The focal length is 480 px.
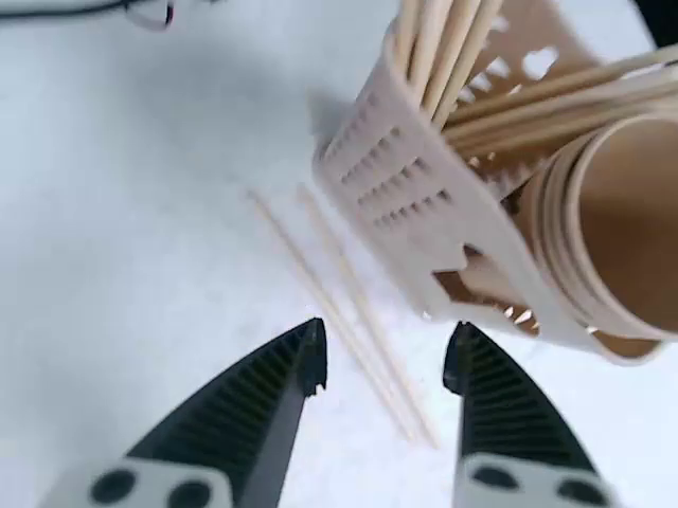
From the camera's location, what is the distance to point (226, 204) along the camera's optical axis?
0.32 metres

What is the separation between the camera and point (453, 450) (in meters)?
0.34

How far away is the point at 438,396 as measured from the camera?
1.114 feet

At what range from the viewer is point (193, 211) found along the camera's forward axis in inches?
12.36

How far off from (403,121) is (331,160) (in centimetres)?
11.0

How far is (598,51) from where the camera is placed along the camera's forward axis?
1.310 feet

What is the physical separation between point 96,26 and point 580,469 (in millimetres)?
351

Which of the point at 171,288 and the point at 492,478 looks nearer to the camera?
the point at 492,478

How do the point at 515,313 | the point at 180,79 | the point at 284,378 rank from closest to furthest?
the point at 284,378 < the point at 515,313 < the point at 180,79

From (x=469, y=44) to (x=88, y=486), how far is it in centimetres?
17.4

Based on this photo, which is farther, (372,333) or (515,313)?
(372,333)

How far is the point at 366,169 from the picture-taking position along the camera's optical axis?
0.813 feet

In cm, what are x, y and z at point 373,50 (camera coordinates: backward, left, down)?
(-35.7, -3.0, -14.6)

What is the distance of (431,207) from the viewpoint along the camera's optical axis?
0.21 m

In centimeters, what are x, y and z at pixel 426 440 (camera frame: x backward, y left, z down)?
(-33.4, -6.4, 13.4)

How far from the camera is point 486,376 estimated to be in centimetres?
10.7

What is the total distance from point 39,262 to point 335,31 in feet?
0.83
